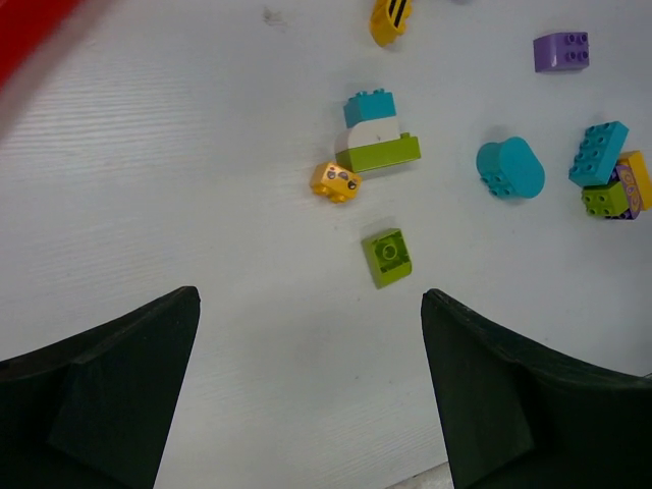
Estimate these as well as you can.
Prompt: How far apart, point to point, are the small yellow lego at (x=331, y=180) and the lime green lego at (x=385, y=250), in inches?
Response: Around 3.3 inches, point to point.

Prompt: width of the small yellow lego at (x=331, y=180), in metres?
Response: I'd say 0.025 metres.

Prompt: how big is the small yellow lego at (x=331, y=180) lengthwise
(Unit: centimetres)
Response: Probably 3.8 centimetres.

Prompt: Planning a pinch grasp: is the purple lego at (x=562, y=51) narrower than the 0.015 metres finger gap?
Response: no

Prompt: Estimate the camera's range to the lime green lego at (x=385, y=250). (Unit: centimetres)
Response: The camera is 35.2 centimetres from the lime green lego at (x=385, y=250).

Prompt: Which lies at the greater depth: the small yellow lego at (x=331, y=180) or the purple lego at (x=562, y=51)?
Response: The purple lego is the farther one.

